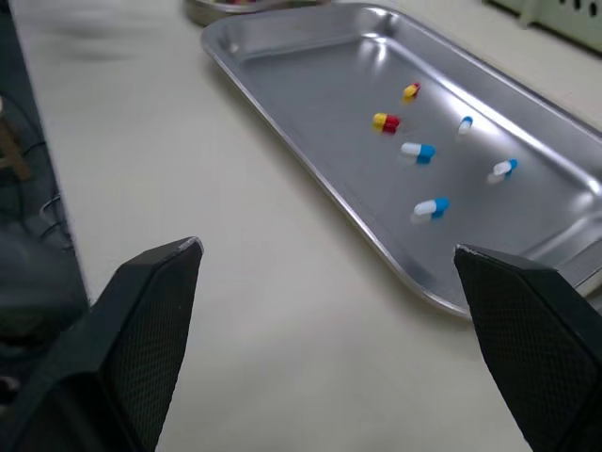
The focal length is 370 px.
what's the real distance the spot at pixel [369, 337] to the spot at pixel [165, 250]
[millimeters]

106 millimeters

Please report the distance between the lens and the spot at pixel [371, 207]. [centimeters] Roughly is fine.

21 centimeters

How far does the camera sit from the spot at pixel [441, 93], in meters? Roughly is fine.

0.32 meters

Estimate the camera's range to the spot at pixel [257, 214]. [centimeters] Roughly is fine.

20 centimeters

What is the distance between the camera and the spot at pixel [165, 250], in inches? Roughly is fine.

3 inches

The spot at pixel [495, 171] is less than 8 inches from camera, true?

no

